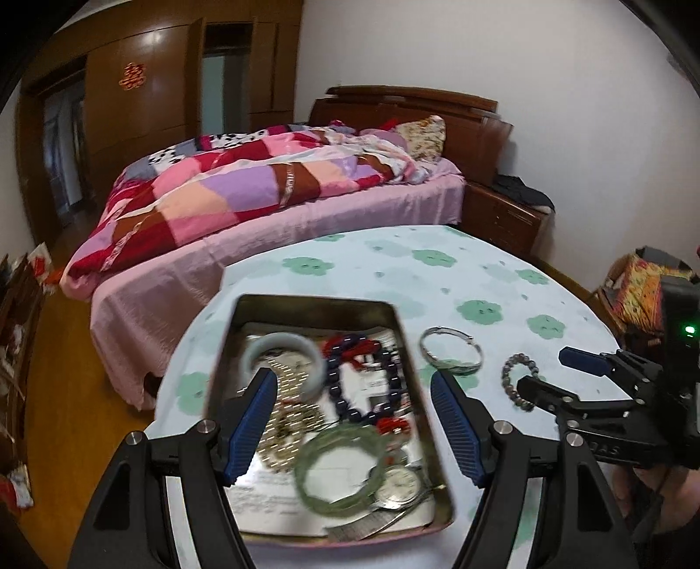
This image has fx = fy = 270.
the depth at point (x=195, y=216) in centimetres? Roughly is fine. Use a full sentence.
Relative to the camera, point (x=195, y=216) sits at a depth of 66 cm.

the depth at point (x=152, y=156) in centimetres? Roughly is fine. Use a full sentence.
Relative to the camera, point (x=152, y=156) sits at a depth of 123 cm.

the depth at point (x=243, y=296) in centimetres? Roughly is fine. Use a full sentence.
Relative to the camera, point (x=243, y=296) sits at a depth of 23 cm.

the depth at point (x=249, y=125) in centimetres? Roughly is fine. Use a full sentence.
Relative to the camera, point (x=249, y=125) sits at a depth of 250 cm.

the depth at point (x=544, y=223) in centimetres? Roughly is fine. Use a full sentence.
Relative to the camera, point (x=544, y=223) sits at a depth of 128 cm.

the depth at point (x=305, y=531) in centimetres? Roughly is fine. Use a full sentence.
Relative to the camera, point (x=305, y=531) sits at a depth of 12 cm.

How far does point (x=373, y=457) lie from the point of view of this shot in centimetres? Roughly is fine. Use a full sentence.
The camera is separated from point (x=373, y=457) by 17 cm.

